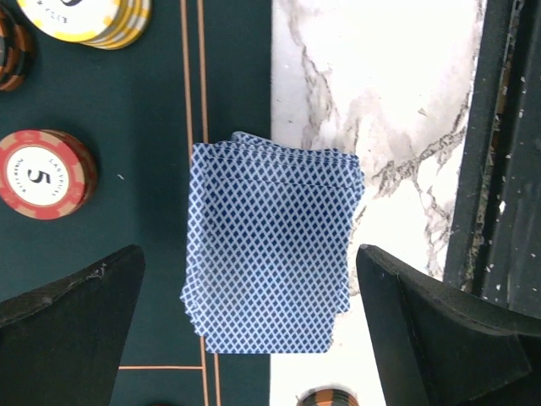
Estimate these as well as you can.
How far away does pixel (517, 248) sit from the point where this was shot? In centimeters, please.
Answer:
20.1 cm
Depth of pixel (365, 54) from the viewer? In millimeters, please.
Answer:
168 mm
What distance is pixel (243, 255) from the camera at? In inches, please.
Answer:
6.6 in
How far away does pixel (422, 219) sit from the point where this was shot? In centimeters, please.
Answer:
19.2 cm
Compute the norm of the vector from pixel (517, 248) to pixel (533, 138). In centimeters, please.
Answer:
6.0 cm
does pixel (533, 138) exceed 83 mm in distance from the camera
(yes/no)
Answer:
Yes
